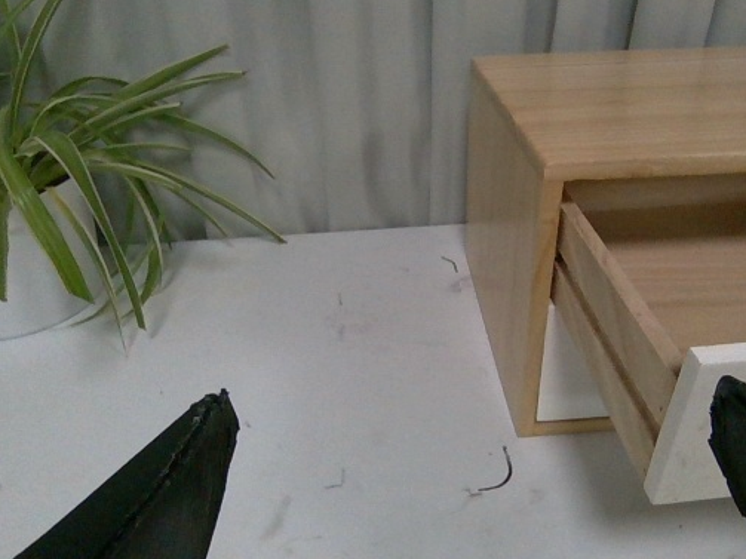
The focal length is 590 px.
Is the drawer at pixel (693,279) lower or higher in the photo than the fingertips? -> higher
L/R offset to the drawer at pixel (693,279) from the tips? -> 17.6 centimetres to the right
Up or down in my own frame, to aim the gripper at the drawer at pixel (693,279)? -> down
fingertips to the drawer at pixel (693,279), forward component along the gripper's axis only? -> 23.8 centimetres
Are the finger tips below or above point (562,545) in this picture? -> above
